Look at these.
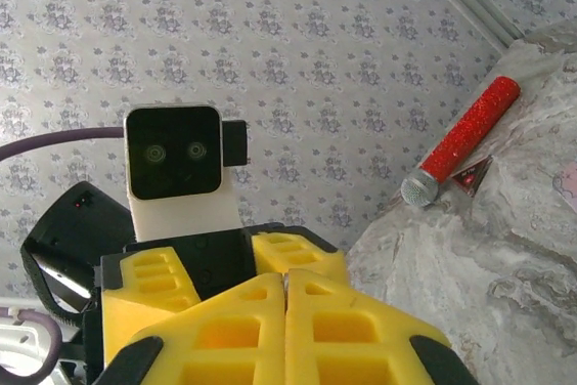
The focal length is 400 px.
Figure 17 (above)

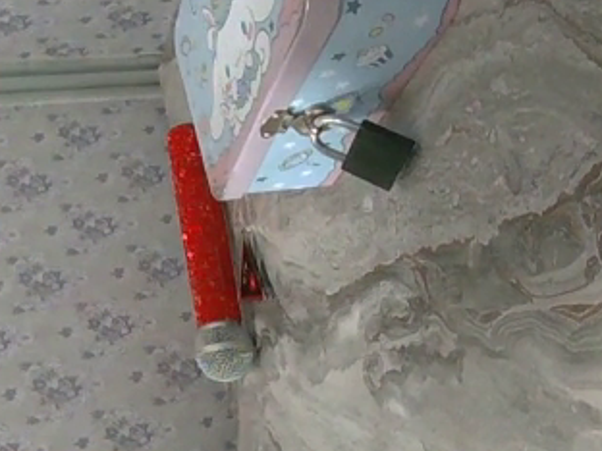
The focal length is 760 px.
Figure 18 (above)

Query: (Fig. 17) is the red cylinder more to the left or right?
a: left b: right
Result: b
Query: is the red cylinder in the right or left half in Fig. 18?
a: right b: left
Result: b
